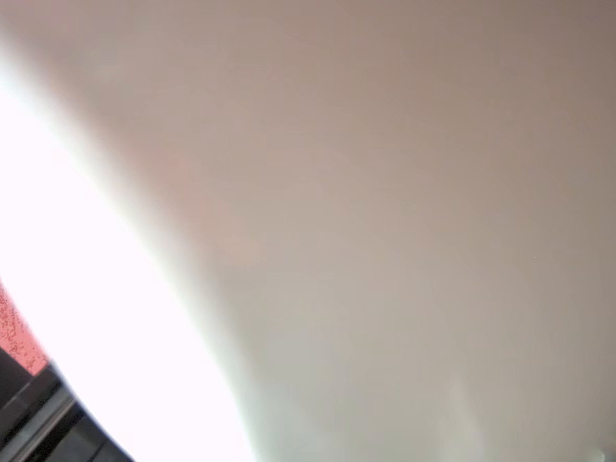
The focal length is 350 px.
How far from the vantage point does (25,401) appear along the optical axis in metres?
0.072

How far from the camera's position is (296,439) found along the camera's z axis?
82 mm

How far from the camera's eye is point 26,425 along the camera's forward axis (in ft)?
0.235

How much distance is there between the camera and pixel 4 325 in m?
0.431

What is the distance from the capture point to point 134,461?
74 millimetres

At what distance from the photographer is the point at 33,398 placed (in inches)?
2.90
